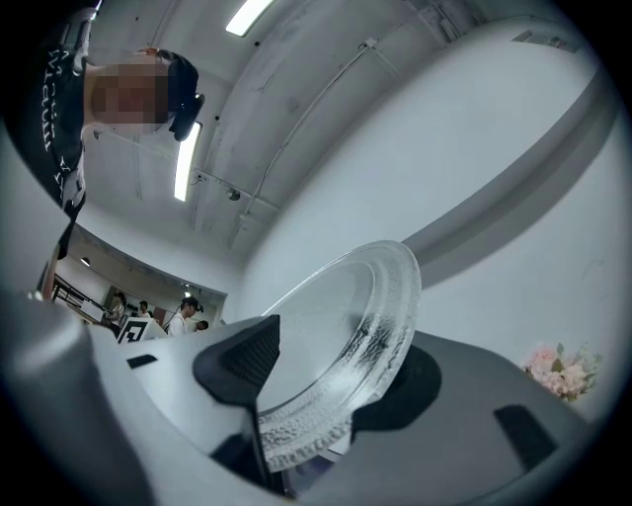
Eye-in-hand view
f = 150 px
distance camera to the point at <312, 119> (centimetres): 134.5
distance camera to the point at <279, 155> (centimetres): 161.7
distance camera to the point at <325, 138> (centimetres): 152.2
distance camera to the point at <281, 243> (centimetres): 156.8
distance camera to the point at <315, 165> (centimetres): 174.5
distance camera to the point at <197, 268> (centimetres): 241.1
